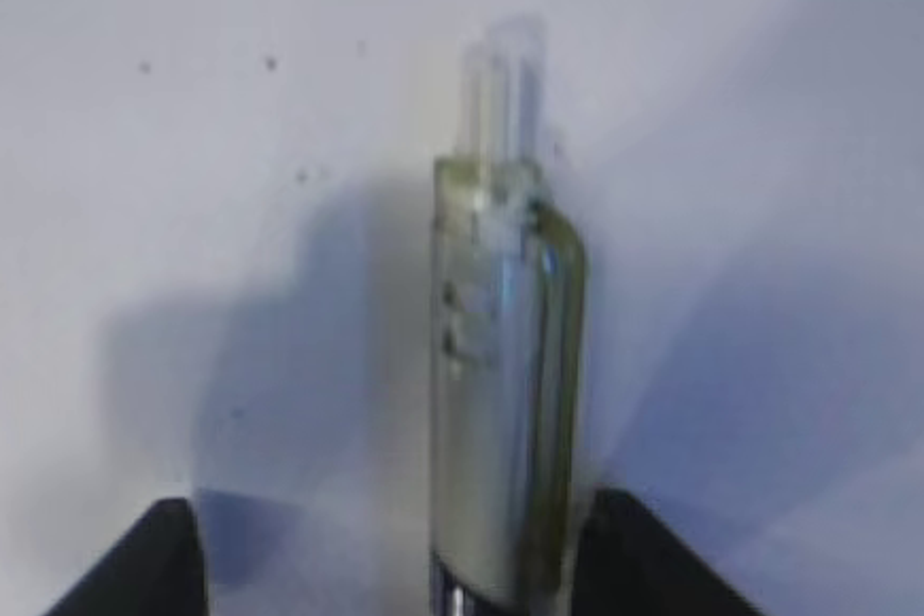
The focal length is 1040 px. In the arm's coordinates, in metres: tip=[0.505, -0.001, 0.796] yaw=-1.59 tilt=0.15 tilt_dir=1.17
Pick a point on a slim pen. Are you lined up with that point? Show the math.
Slim pen: pixel (500, 476)
Where the gripper would land: (384, 519)
Offset right in the picture ≈ 0.013 m
Offset up in the picture ≈ 0.011 m
Picture right, in the arm's axes = (cos(yaw), sin(yaw)) = (cos(-1.59), sin(-1.59)) = (-0.019, -1.000)
Picture up, in the arm's axes = (-sin(yaw), cos(yaw)) = (1.000, -0.019)
Move = offset right × picture right + offset up × picture up = 0.013 × (-0.019, -1.000) + 0.011 × (1.000, -0.019) = (0.011, -0.013) m
Goal = tip + move = (0.505, -0.001) + (0.011, -0.013) = (0.516, -0.014) m
Length of the move = √(0.011² + (-0.013)²) = 0.017 m
Lined up (within 0.02 m)? 0.017 < 0.02, so yes
